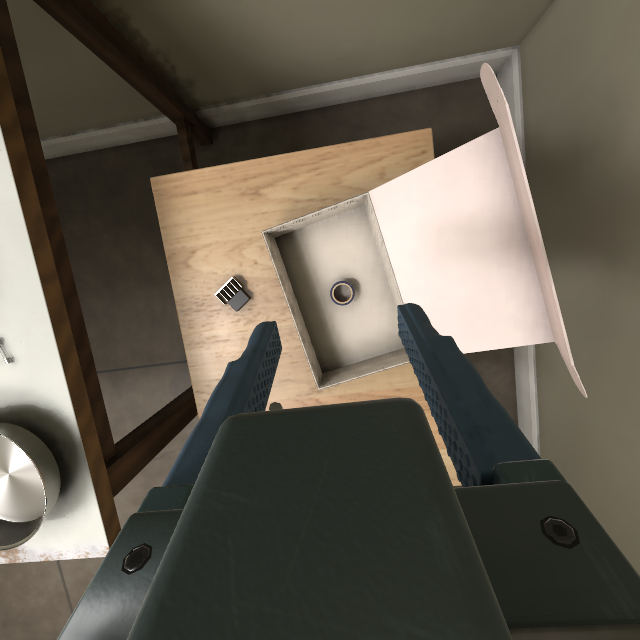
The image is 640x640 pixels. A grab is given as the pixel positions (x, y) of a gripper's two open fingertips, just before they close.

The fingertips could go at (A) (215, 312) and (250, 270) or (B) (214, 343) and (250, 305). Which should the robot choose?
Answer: A

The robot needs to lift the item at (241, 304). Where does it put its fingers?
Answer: [[221, 308], [249, 280]]

